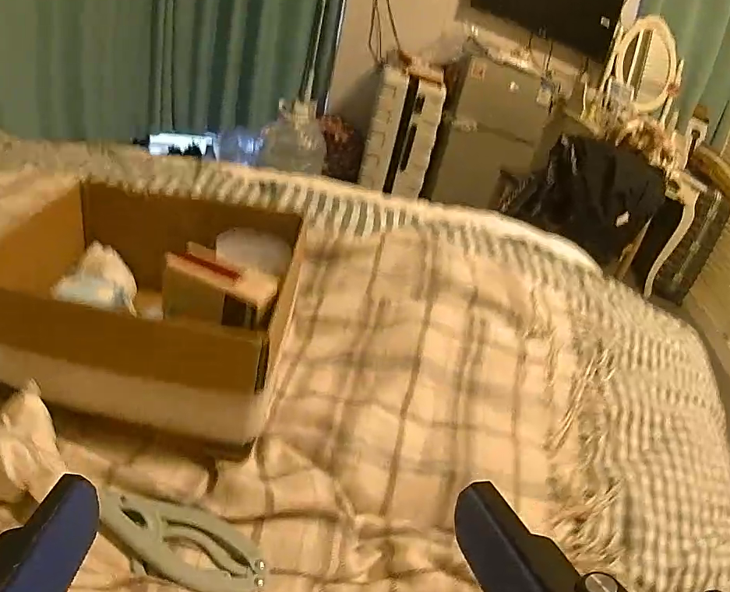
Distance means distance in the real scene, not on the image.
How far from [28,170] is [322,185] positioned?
49.8 cm

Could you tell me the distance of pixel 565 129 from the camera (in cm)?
208.2

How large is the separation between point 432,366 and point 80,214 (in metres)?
0.350

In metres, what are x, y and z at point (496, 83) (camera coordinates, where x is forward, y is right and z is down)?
(1.851, 0.584, -0.899)

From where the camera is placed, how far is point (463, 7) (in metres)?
1.971

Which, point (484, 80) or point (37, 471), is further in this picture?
point (484, 80)

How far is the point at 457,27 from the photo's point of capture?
203.2cm

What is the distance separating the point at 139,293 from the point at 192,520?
242 mm

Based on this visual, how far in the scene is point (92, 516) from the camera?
90mm

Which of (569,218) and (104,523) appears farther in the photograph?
(569,218)

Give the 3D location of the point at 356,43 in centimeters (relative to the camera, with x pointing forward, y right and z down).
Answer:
(211.5, 0.5, -122.7)

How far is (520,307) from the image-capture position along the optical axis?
491 millimetres

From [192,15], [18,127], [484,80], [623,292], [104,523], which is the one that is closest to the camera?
[104,523]

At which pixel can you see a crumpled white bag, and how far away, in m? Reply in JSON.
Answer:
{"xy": [17, 444], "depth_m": 0.209}

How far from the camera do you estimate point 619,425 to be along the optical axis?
426 millimetres

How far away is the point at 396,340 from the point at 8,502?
329 millimetres

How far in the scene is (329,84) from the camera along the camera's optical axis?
2.239 metres

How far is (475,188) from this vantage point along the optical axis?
2107 millimetres
